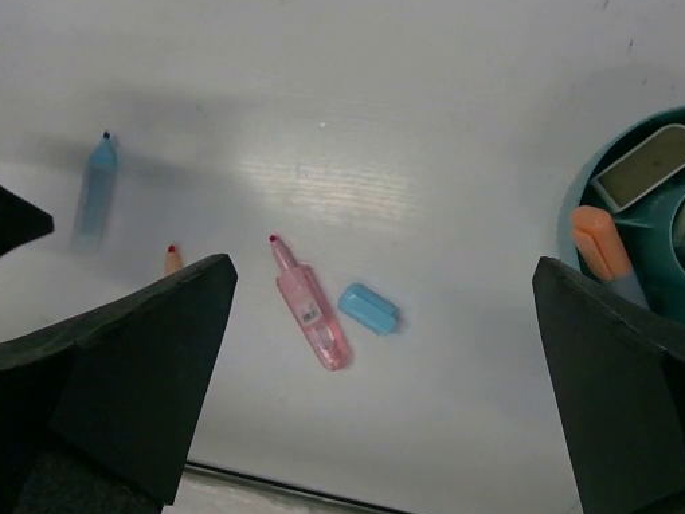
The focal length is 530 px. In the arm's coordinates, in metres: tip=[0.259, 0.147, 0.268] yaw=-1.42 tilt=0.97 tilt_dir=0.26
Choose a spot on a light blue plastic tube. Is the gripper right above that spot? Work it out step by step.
Light blue plastic tube: pixel (101, 167)
Going straight down, the gripper lands at: (450, 259)
Error right in the image: about -0.289 m
Error up in the image: about 0.075 m
Image right, in the arm's axes = (cos(yaw), sin(yaw)) = (cos(-1.42), sin(-1.42)) = (0.150, -0.989)
Image up, in the arm's axes = (-sin(yaw), cos(yaw)) = (0.989, 0.150)
Move = error right * image right + error up * image up = -0.289 * (0.150, -0.989) + 0.075 * (0.989, 0.150) = (0.031, 0.297) m
Target = tip + move = (0.259, 0.147) + (0.031, 0.297) = (0.290, 0.444) m
Distance to move = sqrt(0.031^2 + 0.297^2) = 0.299 m
Lined up (within 0.02 m)? 0.299 >= 0.02, so no
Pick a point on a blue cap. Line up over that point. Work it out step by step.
Blue cap: pixel (360, 303)
Going straight down, the gripper lands at: (450, 259)
Error right in the image: about -0.065 m
Error up in the image: about -0.033 m
Image right, in the arm's axes = (cos(yaw), sin(yaw)) = (cos(-1.42), sin(-1.42)) = (0.150, -0.989)
Image up, in the arm's axes = (-sin(yaw), cos(yaw)) = (0.989, 0.150)
Move = error right * image right + error up * image up = -0.065 * (0.150, -0.989) + (-0.033) * (0.989, 0.150) = (-0.042, 0.059) m
Target = tip + move = (0.259, 0.147) + (-0.042, 0.059) = (0.217, 0.206) m
Distance to move = sqrt((-0.042)^2 + 0.059^2) = 0.072 m
Lined up before the move (within 0.02 m)? 0.072 >= 0.02, so no
